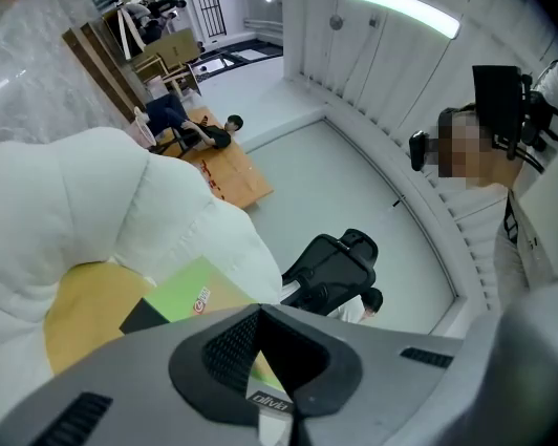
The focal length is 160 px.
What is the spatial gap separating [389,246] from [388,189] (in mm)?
733

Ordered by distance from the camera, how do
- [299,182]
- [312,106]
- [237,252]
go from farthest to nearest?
[312,106], [299,182], [237,252]

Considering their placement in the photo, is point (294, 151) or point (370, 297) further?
point (294, 151)

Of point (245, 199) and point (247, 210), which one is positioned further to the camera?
point (247, 210)

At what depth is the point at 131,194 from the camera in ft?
0.779

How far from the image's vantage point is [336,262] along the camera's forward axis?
849mm

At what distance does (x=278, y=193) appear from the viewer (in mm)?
1774

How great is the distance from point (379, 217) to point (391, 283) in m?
0.751

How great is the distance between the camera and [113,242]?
218 mm

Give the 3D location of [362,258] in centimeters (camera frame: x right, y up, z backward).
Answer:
(42.0, -17.5, -75.1)

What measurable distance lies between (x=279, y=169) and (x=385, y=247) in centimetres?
151.4

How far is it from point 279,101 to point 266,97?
231 mm

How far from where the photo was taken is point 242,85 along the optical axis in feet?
7.279

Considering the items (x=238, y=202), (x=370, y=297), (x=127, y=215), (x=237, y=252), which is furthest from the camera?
(x=238, y=202)

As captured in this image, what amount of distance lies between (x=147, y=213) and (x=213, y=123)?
81.41 inches

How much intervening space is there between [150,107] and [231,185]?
1187 millimetres

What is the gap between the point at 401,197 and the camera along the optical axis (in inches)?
70.63

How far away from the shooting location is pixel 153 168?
27.9cm

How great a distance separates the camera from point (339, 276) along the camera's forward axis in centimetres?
79.3

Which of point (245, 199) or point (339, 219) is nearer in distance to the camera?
point (245, 199)

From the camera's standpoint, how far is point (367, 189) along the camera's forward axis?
1.840 m

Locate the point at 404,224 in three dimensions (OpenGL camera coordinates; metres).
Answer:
(1.540, -0.003, -1.721)

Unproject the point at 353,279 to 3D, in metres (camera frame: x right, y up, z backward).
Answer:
(0.374, -0.275, -0.732)
